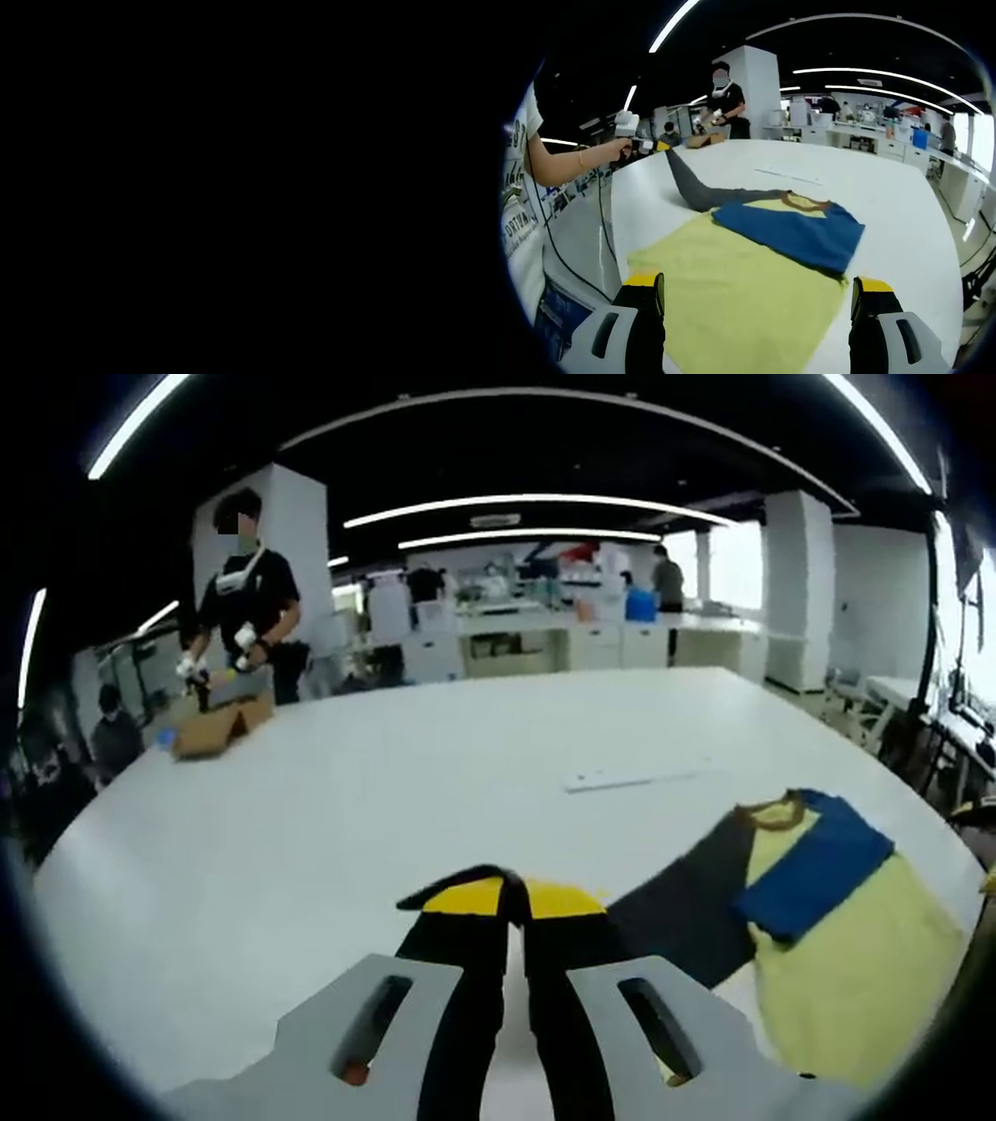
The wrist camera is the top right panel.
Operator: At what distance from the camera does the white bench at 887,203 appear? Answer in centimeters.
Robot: 35.4
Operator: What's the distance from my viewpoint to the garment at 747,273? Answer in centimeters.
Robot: 23.9
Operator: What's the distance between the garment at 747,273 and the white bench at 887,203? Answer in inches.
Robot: 16.2
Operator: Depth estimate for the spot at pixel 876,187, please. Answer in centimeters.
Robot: 43.9
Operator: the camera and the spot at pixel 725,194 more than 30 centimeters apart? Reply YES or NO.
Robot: YES
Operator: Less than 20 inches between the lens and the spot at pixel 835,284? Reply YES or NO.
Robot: YES
